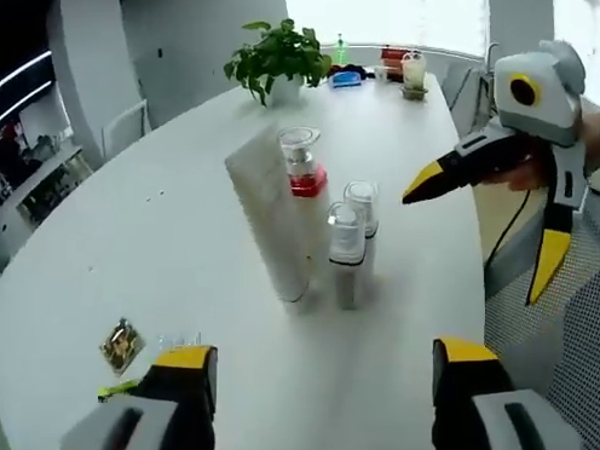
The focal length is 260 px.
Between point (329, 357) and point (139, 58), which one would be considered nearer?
point (329, 357)

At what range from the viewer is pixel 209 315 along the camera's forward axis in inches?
10.73

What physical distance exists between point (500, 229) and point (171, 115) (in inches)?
150.96

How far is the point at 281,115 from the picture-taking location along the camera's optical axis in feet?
2.537

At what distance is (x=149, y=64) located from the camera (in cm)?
248.1

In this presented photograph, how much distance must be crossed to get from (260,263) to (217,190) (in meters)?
0.217

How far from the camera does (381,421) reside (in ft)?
0.540

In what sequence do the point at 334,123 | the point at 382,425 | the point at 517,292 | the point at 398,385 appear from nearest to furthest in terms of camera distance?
1. the point at 382,425
2. the point at 398,385
3. the point at 517,292
4. the point at 334,123

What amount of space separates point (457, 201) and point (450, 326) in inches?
8.89

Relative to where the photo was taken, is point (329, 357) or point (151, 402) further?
point (329, 357)

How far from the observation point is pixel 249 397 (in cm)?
19.8

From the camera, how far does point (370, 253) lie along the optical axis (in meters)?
0.239

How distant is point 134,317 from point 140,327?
0.071 ft

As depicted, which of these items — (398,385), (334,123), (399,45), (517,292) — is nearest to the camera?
(398,385)

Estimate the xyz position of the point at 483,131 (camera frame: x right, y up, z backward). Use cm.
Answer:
(17.2, 9.0, -18.4)

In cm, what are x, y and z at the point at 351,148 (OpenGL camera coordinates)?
(11.1, 16.8, -53.2)

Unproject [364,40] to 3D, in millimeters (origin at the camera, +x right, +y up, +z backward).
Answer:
(545, 1645, -1781)

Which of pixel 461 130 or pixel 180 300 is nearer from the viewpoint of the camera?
pixel 180 300

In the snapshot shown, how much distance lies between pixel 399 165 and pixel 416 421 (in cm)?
42.9

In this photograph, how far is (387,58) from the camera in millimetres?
1062

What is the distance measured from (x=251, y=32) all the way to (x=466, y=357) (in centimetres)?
280.0

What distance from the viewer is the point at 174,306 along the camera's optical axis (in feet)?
0.937

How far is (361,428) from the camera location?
0.536 ft
